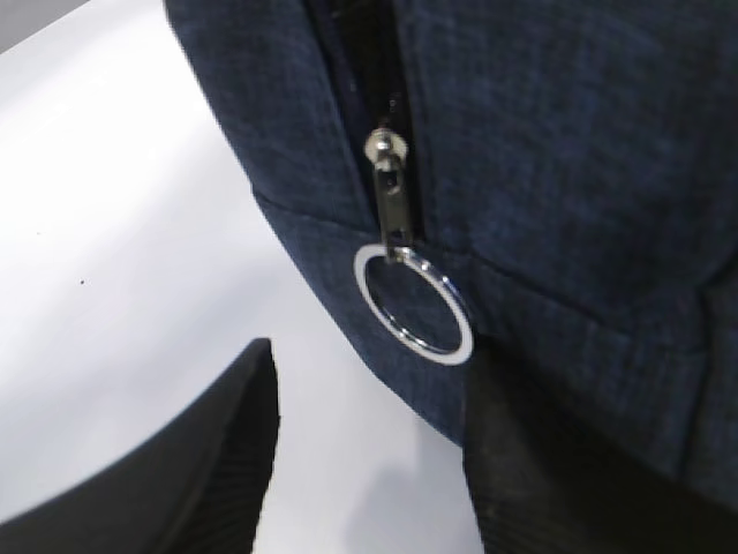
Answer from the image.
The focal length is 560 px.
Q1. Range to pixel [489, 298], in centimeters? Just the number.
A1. 10.1

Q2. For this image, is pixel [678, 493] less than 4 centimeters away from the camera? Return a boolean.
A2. false

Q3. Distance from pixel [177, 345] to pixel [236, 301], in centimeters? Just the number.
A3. 3.1

